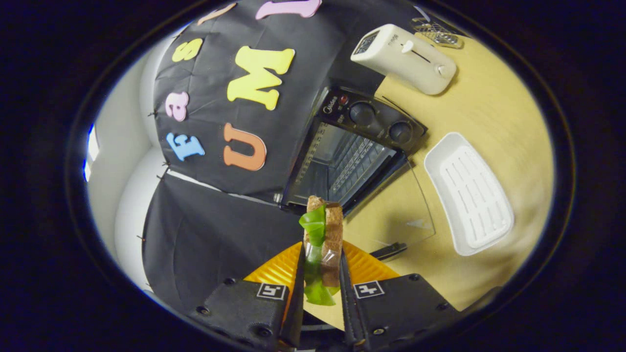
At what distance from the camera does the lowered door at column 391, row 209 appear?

It's 27.8 cm away.

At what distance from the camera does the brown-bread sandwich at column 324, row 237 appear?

It's 12.2 cm away.

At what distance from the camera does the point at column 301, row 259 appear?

It's 11.2 cm away.

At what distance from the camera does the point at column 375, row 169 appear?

It's 28.0 cm away.

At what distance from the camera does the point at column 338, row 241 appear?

It's 12.0 cm away.

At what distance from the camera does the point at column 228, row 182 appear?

It's 104.3 cm away.

